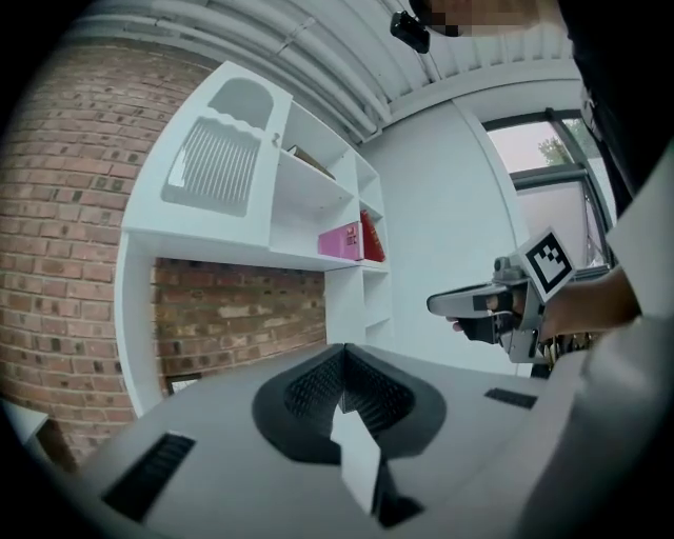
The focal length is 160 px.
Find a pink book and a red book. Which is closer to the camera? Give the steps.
Pink book: at (339, 243), depth ≈ 68.2 cm
Red book: at (368, 237), depth ≈ 75.0 cm
Compare the depths: 68.2 < 75.0
Closer: pink book
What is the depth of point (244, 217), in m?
0.309
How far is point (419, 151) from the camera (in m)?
1.061
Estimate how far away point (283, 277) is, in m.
0.712
